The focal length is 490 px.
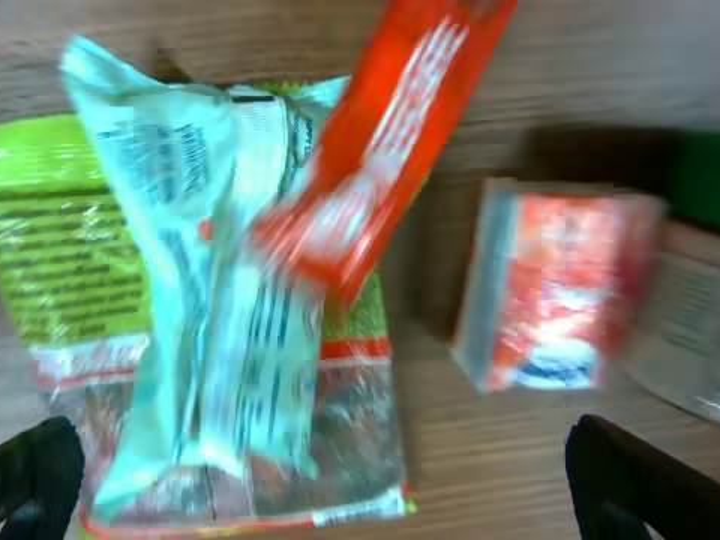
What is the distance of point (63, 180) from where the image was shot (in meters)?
0.141

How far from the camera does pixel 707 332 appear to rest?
147 millimetres

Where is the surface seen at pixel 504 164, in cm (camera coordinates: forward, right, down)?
(16.8, 4.8, -3.6)

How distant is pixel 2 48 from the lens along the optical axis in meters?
0.129

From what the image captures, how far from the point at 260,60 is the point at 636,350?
0.151 meters

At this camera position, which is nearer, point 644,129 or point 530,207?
point 530,207

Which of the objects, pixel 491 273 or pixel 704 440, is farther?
pixel 704 440

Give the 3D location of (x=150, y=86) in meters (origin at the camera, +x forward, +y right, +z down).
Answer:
(0.133, -0.059, -0.052)

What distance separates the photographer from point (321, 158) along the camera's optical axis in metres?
0.143

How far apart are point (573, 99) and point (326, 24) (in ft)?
0.274

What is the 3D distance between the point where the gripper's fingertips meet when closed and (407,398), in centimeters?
11.4

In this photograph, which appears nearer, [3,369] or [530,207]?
[530,207]

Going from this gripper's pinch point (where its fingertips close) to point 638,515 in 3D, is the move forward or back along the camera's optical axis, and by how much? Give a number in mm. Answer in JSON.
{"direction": "back", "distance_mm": 17}

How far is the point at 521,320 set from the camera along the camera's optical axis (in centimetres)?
15.8

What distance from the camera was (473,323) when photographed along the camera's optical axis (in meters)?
0.175

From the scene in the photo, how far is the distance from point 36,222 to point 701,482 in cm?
17.0

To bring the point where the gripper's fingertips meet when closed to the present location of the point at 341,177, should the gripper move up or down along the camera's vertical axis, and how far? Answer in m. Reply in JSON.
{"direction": "up", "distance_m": 0.061}

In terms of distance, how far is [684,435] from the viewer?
242mm

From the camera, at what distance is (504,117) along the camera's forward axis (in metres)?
0.161

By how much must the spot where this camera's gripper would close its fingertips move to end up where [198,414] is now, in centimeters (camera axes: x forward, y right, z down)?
(6.2, -4.6, 1.4)

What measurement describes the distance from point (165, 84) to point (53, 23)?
0.033 meters

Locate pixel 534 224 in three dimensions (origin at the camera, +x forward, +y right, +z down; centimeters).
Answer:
(14.5, 5.1, -1.3)

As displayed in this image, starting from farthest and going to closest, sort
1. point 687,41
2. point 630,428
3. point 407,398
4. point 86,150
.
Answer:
point 630,428, point 407,398, point 687,41, point 86,150

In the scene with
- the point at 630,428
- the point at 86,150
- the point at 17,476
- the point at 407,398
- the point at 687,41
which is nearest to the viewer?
the point at 17,476

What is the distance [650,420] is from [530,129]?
157 millimetres

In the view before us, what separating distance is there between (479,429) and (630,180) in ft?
0.388

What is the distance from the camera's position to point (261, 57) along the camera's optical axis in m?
0.142
